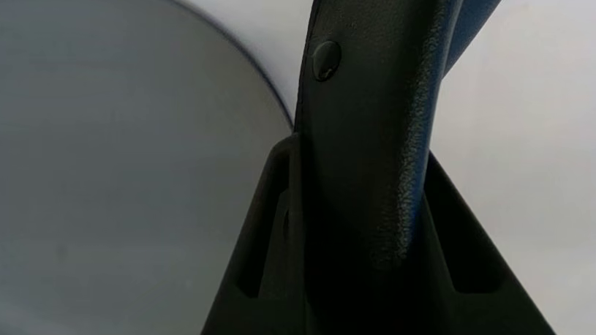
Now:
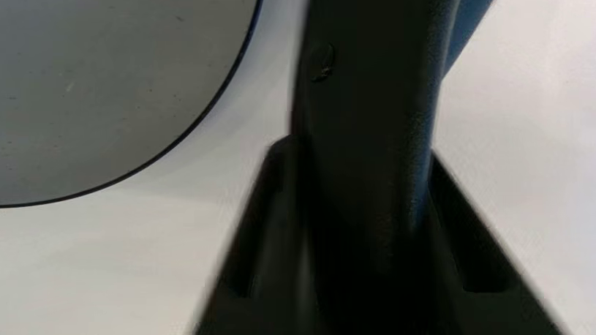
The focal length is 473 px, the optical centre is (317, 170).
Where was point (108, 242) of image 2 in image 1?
out of view
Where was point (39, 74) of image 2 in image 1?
[170, 279]
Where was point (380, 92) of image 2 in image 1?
on the gripper
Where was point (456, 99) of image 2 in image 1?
hidden
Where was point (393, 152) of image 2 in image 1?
on the gripper
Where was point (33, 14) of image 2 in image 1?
[165, 242]
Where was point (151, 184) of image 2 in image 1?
out of view
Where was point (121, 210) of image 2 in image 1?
out of view
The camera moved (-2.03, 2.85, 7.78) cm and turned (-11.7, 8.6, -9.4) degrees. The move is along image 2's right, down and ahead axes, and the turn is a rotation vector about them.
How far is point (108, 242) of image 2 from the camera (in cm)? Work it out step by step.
Match in image 1: out of view, so can't triangulate
Estimated depth ≈ 23.5 cm
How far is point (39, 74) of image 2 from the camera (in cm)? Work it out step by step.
Match in image 1: (170, 279)
Lens distortion: small
Without the rotation = (170, 279) rotated by (11.7, -8.6, 9.4) degrees = (83, 152)
Disparity in y = 152 − 74 = 78 px
Pixels from centre = 152 − 170 = -18 px
Depth = (focal length × move down − pixels from centre × move ahead) / disparity = (473 × 2.85 − (-18) × 7.78) / 78 = (1348.05 − (-140.04)) / 78 = 1488.09 / 78 = 19.1 cm
